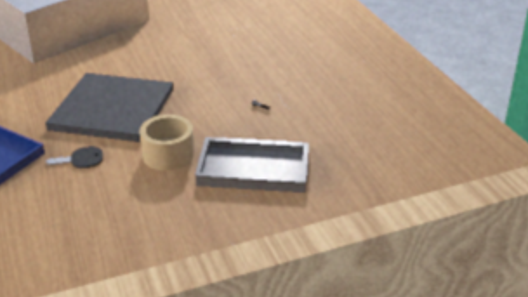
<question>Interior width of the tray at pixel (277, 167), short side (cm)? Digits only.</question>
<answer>4</answer>
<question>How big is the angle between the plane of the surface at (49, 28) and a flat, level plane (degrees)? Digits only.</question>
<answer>90</answer>
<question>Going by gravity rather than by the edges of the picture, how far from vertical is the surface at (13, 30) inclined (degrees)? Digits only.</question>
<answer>0</answer>
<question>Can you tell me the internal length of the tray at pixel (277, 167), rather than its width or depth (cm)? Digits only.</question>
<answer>8</answer>
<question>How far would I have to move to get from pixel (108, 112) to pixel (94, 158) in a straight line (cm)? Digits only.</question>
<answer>6</answer>
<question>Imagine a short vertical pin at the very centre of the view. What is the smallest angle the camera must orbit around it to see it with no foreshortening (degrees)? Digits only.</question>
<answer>36</answer>
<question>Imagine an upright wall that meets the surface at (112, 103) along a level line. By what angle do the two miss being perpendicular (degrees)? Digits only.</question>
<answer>0</answer>
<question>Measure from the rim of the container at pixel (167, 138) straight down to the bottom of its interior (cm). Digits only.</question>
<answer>2</answer>
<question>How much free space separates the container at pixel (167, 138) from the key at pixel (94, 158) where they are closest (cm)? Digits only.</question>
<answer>3</answer>
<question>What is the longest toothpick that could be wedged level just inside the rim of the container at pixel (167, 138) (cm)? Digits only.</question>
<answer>3</answer>
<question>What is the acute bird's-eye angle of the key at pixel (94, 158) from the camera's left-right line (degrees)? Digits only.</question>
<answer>12</answer>
